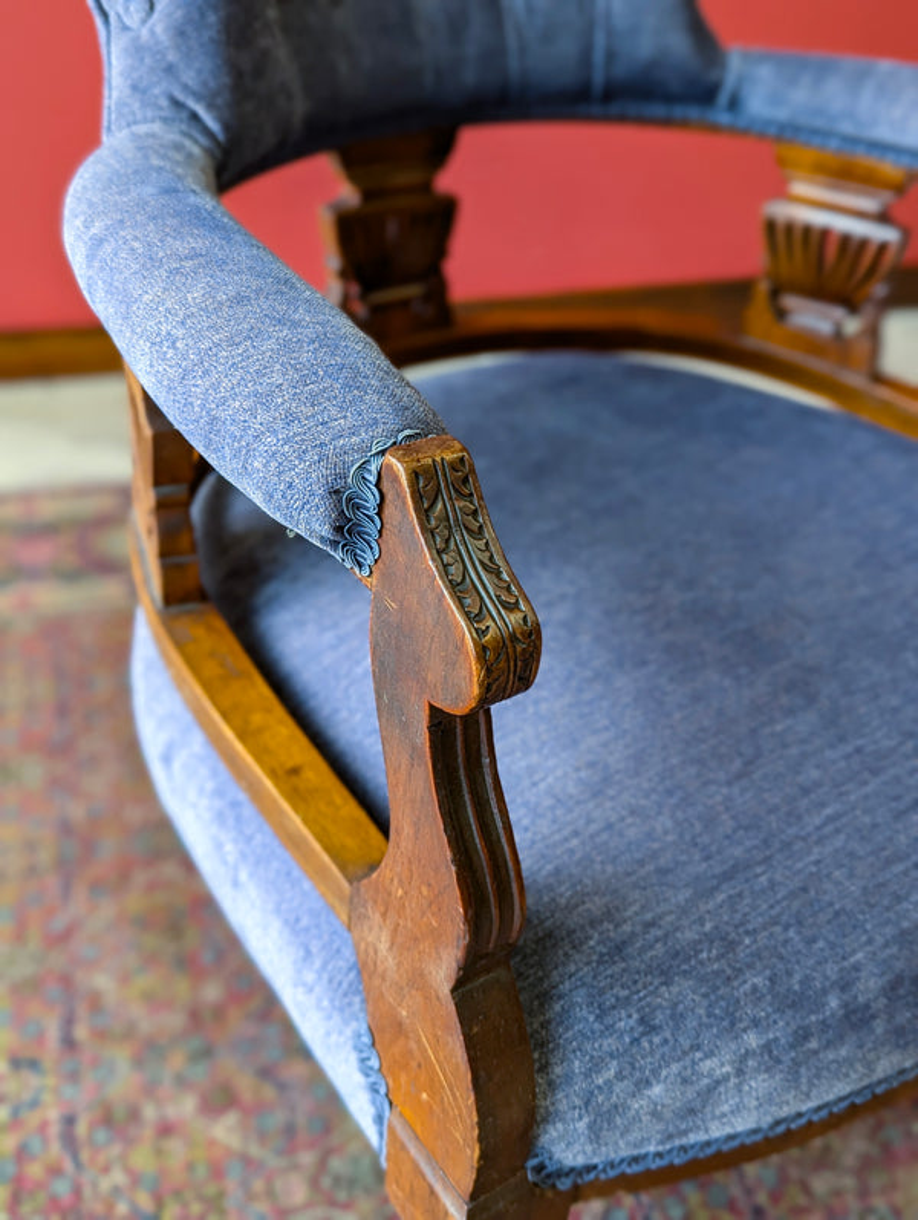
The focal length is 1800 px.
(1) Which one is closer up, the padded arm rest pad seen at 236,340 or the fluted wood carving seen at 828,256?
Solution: The padded arm rest pad.
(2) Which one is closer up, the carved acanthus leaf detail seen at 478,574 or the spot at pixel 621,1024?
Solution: The carved acanthus leaf detail seen at 478,574.
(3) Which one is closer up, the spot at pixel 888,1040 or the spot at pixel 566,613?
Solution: The spot at pixel 888,1040.
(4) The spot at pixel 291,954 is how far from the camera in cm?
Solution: 105.5 centimeters.
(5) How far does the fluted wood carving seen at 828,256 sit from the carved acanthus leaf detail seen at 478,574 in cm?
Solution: 78.0 centimeters.
